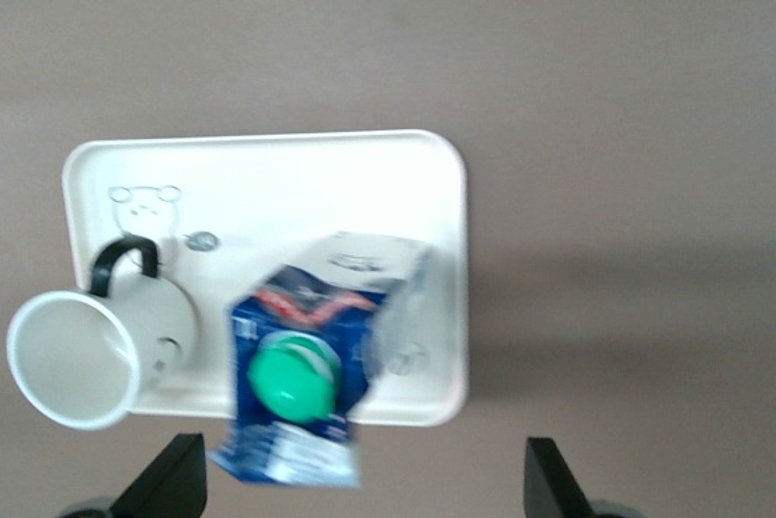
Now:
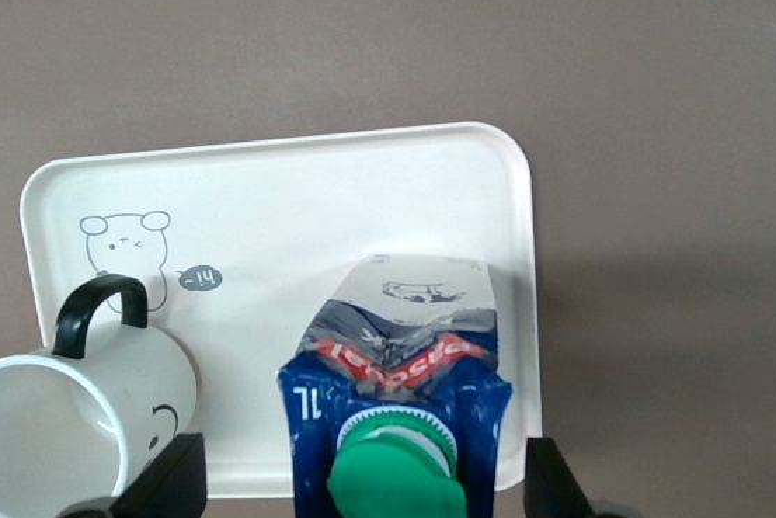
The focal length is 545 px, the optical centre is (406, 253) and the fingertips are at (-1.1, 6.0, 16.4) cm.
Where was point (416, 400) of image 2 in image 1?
[316, 331]
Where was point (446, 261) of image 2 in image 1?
[392, 240]
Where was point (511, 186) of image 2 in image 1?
[451, 183]
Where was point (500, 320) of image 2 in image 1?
[427, 289]
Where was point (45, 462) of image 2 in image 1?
[78, 374]
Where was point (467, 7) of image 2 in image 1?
[422, 36]
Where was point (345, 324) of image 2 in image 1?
[289, 282]
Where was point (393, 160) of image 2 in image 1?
[358, 157]
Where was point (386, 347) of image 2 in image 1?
[318, 300]
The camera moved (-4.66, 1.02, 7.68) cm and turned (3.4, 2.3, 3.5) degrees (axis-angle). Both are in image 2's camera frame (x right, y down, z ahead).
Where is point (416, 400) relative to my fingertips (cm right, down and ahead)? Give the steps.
In image 1: (316, 331)
Lens distortion: small
With the camera's turn undone = (316, 331) rotated by (-3.4, -2.3, -3.5) degrees = (298, 371)
Parallax in x = 298 - 416 = -118 px
Pixels from centre = 298 - 406 = -108 px
Depth = (focal length · move right - pixels from centre · move ahead) / parallax = (545 · (-4.66) - (-108) · 7.68) / (-118) = (-2539.7 - (-829.44)) / (-118) = -1710.26 / (-118) = 14.5 cm
Right of the camera = (x - centre x) · depth / focal length = (416 - 406) · 14.5 / 545 = 0.3 cm
Down from the camera = (y - centre y) · depth / focal length = (400 - 253) · 14.5 / 545 = 3.9 cm
From the fingertips = (right, down, depth) - fingertips = (0.3, 3.9, 14.5) - (-1.1, 6.0, 16.4) = (1.4, -2.1, -1.9) cm
Between the fingers? no
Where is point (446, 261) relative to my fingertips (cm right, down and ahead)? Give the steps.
In image 1: (392, 240)
Lens distortion: small
With the camera's turn undone = (392, 240) rotated by (-3.4, -2.3, -3.5) degrees = (370, 274)
Parallax in x = 370 - 446 = -76 px
Pixels from centre = 370 - 406 = -36 px
Depth = (focal length · move right - pixels from centre · move ahead) / parallax = (545 · (-4.66) - (-36) · 7.68) / (-76) = (-2539.7 - (-276.48)) / (-76) = -2263.22 / (-76) = 29.8 cm
Right of the camera = (x - centre x) · depth / focal length = (446 - 406) · 29.8 / 545 = 2.2 cm
Down from the camera = (y - centre y) · depth / focal length = (261 - 253) · 29.8 / 545 = 0.4 cm
From the fingertips = (right, down, depth) - fingertips = (2.2, 0.4, 29.8) - (-1.1, 6.0, 16.4) = (3.3, -5.6, 13.4) cm
Between the fingers? no
